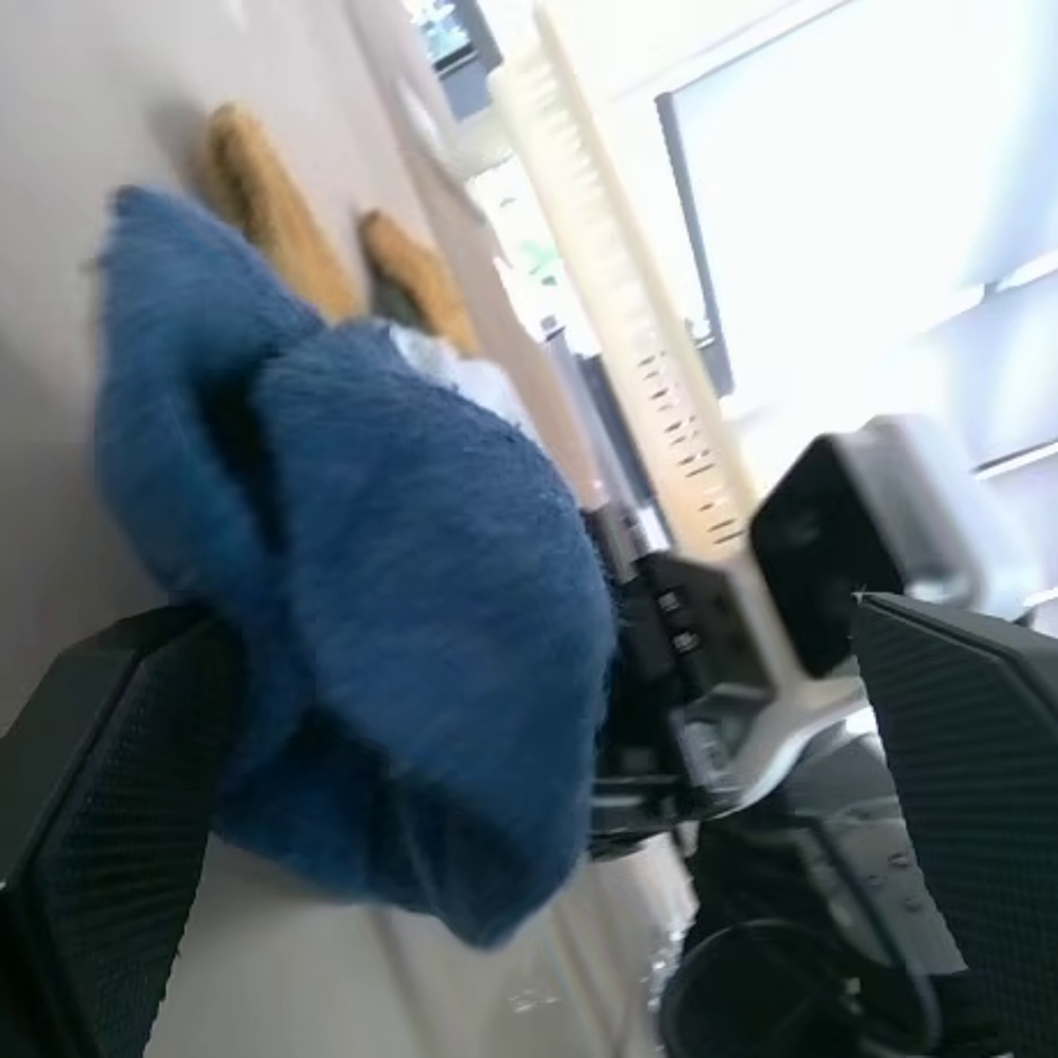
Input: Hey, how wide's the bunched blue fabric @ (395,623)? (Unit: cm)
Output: The bunched blue fabric @ (395,623): about 4.0 centimeters.
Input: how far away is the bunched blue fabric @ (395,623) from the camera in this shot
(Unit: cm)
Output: Somewhere near 8.8 centimeters.
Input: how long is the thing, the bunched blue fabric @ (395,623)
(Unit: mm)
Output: It comes to about 87 millimeters.
